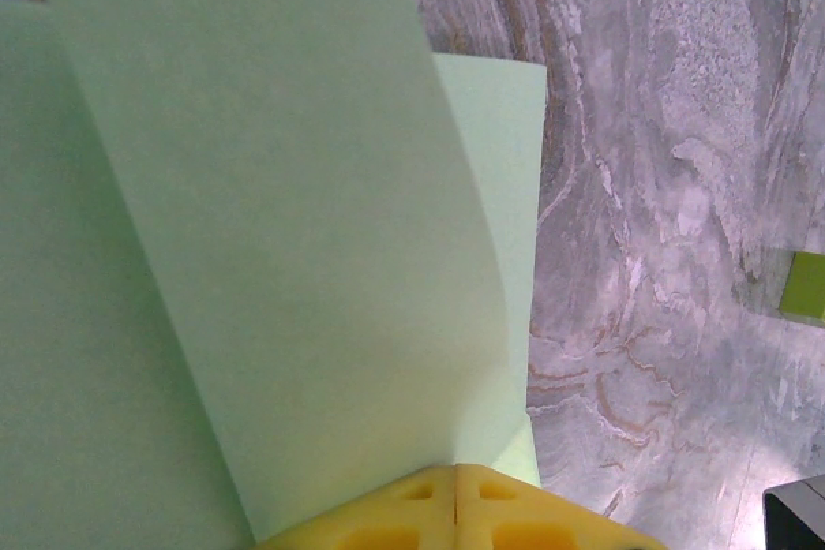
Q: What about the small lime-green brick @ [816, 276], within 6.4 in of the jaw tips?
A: No
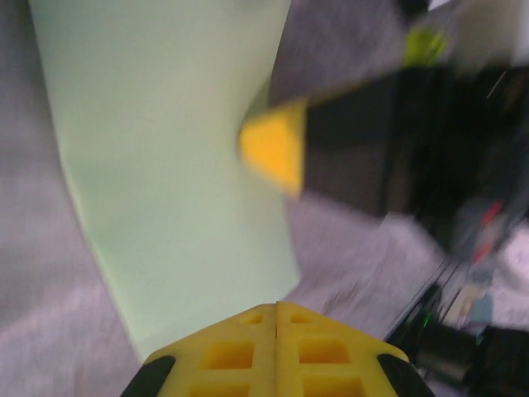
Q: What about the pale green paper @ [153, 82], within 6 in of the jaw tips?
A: Yes
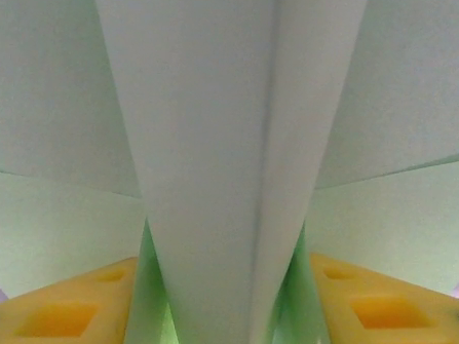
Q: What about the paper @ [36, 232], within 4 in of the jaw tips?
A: Yes
